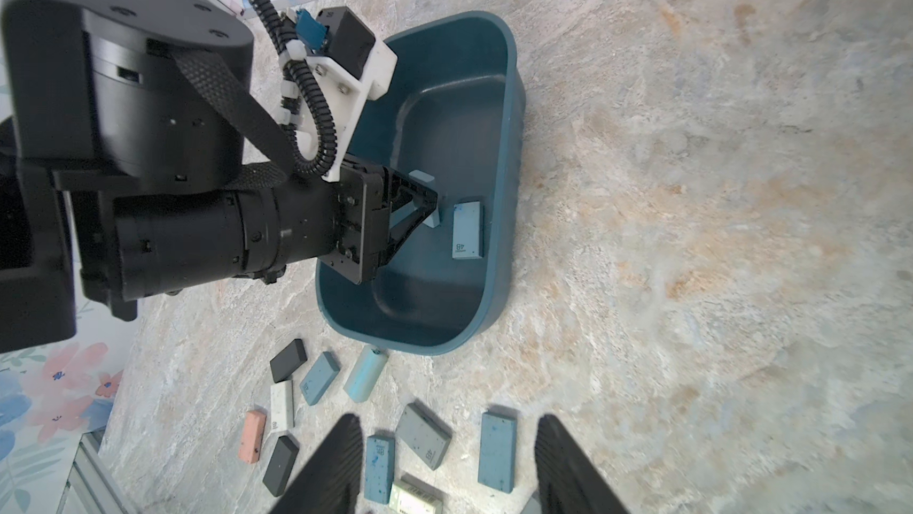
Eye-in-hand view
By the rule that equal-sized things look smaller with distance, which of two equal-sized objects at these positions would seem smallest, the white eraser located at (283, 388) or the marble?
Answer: the white eraser
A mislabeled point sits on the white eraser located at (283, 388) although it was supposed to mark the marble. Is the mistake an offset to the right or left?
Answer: left
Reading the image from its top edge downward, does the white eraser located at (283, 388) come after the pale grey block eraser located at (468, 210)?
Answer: yes
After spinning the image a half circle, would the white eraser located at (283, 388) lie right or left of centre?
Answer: right
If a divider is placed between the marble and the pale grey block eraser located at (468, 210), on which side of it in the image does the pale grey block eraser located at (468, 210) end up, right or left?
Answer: left
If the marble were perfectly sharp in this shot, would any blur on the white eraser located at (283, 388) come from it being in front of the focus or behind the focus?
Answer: behind the focus
